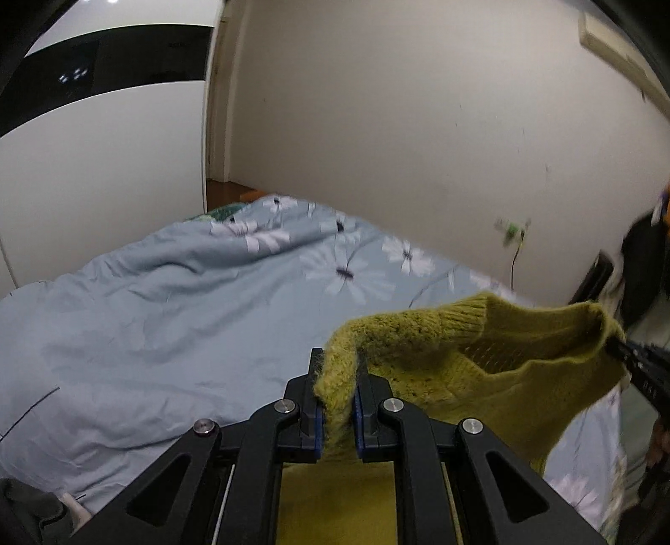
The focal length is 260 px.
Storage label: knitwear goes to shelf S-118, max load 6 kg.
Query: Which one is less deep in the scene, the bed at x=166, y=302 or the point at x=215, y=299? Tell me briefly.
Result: The bed at x=166, y=302, by the look of it.
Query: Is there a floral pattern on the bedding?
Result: Yes, the bedding is printed with white flowers.
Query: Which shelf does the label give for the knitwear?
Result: Shelf S-118
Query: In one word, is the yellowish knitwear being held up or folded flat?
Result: Held
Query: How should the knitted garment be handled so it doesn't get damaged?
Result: Grip it gently and avoid pulling hard, so the knit doesn't stretch or snag.
